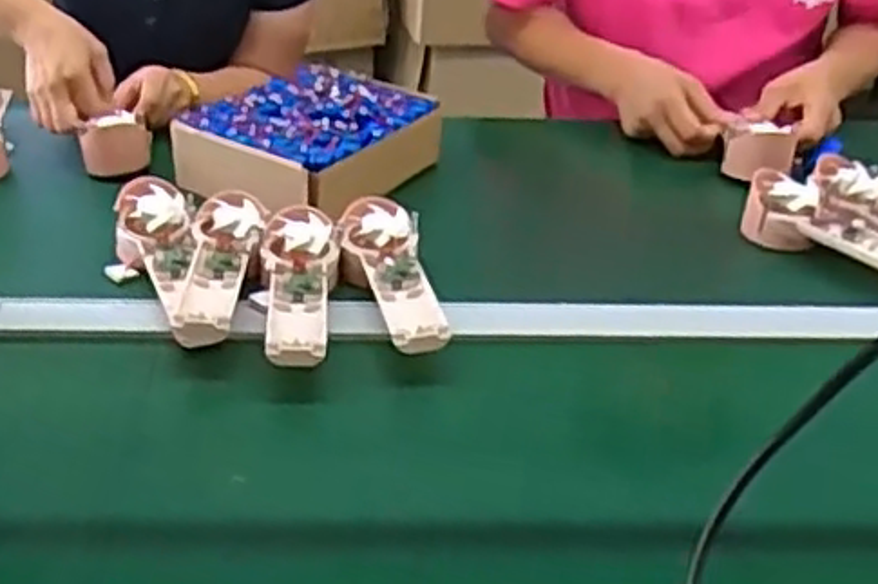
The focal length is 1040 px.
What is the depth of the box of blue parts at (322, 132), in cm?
99.0
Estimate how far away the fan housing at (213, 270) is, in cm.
82.9
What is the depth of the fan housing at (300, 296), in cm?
80.1
